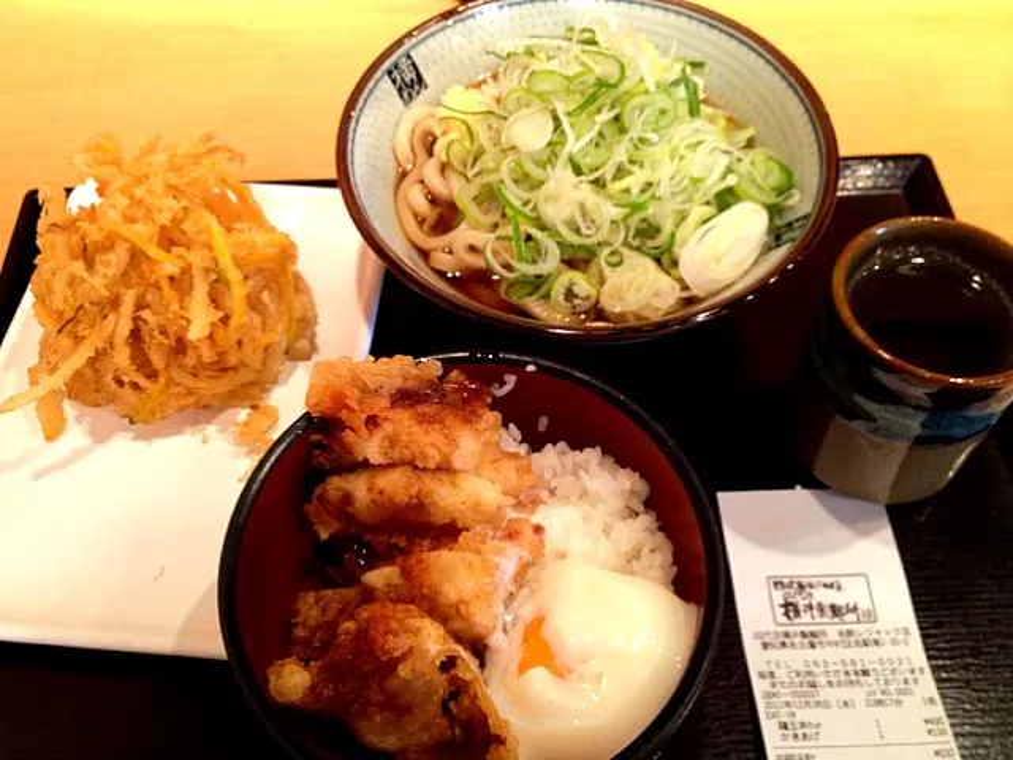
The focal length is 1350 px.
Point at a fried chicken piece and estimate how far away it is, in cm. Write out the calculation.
Pixel: (402, 543)
Edge pixels: (318, 556), (543, 532)
Apparent span = sqrt((543 - 318)^2 + (556 - 532)^2) = 226 px
Real span: about 7.0 cm
Depth = focal length * real span / apparent span = 1350 * 7.0 / 226 = 41.8 cm
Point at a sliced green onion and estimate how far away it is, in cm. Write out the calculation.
Pixel: (521, 254)
Edge pixels: (483, 252), (559, 255)
Apparent span = sqrt((559 - 483)^2 + (255 - 252)^2) = 76 px
Real span: about 3.0 cm
Depth = focal length * real span / apparent span = 1350 * 3.0 / 76 = 53.3 cm
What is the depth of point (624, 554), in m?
0.434
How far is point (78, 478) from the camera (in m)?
0.500
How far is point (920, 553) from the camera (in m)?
0.487
